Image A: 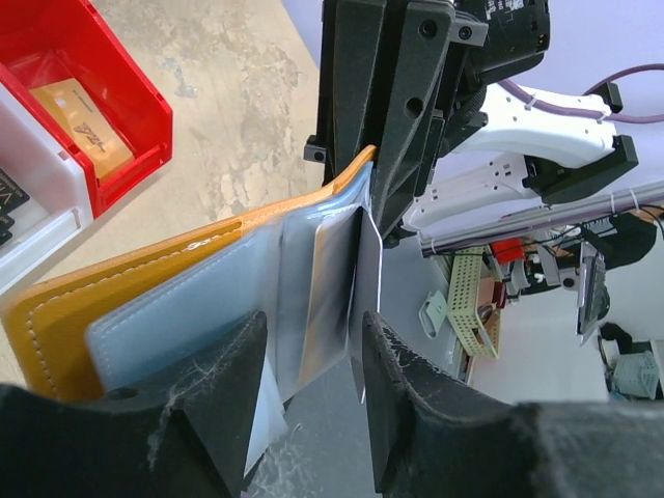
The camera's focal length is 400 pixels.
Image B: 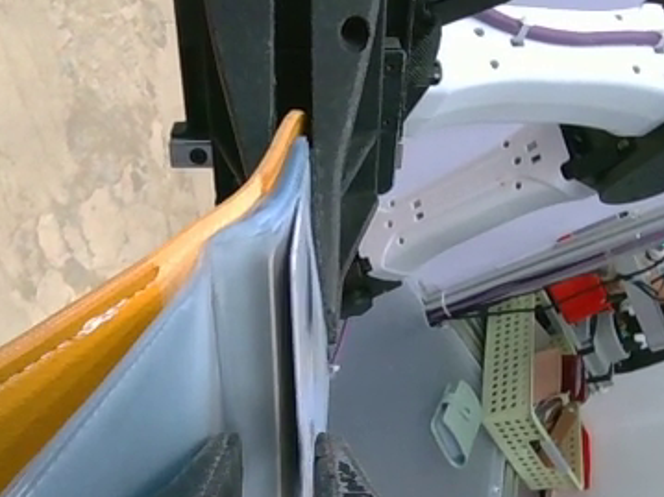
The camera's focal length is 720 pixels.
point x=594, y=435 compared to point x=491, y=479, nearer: point x=491, y=479
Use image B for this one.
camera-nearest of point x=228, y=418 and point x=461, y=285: point x=228, y=418
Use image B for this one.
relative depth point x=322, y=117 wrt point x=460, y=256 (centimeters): -82
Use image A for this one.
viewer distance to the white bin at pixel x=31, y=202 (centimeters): 35
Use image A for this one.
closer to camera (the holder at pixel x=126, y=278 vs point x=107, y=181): holder at pixel x=126, y=278
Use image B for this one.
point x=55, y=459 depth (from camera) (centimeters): 9
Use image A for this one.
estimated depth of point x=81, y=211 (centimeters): 35
